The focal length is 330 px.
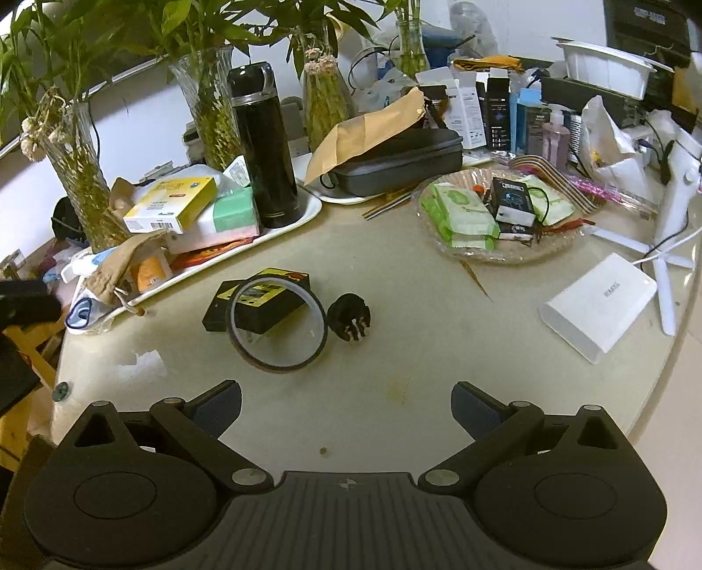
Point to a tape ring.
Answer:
(276, 324)

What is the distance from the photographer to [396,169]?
43.0 centimetres

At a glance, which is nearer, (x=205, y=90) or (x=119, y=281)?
(x=119, y=281)

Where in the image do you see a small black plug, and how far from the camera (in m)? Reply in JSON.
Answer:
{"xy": [349, 316], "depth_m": 0.281}

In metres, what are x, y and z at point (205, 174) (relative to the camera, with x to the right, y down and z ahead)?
(-0.218, -0.199, 0.442)

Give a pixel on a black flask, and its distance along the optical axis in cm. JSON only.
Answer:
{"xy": [265, 144], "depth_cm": 38.5}

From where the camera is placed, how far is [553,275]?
1.022 ft

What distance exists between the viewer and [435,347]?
273 mm

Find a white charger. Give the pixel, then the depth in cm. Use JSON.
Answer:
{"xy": [599, 302], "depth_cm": 24.6}

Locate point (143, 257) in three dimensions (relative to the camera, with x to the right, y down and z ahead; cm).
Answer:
(-25.3, -5.9, 34.9)

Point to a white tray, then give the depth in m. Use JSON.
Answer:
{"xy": [307, 209], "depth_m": 0.480}

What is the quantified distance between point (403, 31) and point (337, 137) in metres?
0.41

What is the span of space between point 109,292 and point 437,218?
16.05 inches

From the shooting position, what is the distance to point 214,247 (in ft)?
1.45

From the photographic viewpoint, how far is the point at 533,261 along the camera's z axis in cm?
33.3

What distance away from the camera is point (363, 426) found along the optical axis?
23.0cm

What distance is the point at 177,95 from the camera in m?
0.77

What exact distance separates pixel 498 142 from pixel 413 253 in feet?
1.31

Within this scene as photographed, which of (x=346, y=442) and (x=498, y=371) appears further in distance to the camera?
(x=498, y=371)

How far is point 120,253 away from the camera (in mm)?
341

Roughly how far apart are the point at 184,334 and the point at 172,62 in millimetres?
429

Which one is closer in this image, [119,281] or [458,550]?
[458,550]
